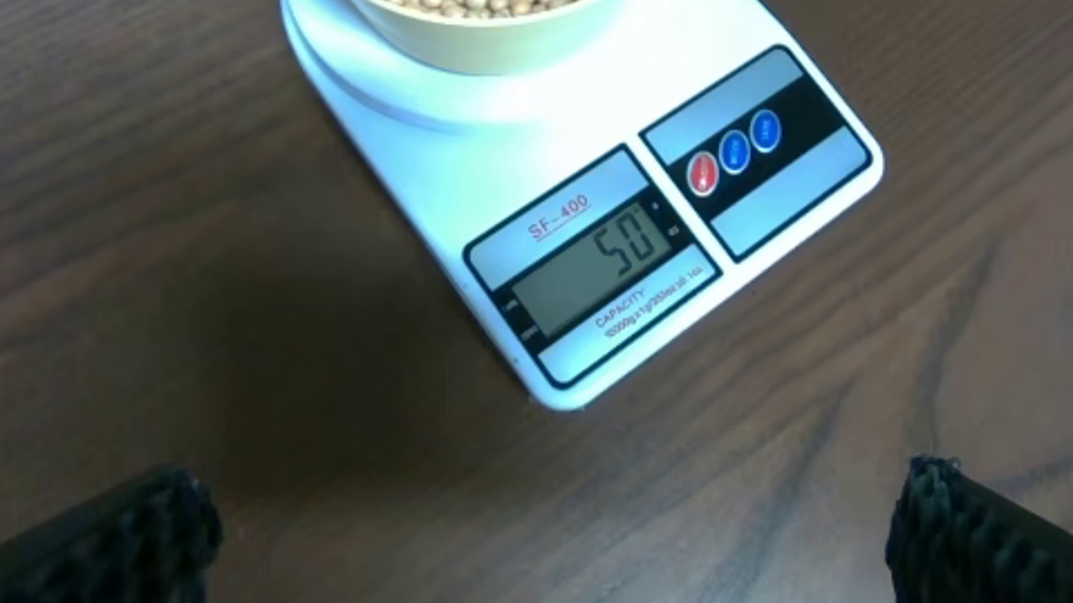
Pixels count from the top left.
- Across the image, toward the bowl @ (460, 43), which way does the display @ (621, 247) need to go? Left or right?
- Left.
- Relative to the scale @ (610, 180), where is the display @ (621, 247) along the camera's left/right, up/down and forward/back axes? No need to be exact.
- Right 0 centimeters, down 2 centimeters, back 1 centimeter.
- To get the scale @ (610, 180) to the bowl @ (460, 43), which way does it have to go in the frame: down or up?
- Up.
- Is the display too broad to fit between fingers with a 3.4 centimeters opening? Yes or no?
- No.
